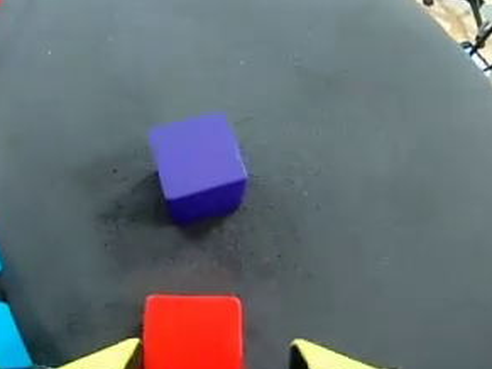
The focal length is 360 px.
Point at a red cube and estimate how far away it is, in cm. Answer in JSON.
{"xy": [195, 339], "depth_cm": 10.4}
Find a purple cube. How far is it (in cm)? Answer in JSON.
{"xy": [200, 168], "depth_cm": 12.5}
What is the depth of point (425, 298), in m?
0.139
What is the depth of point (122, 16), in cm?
20.0
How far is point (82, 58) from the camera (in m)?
0.185
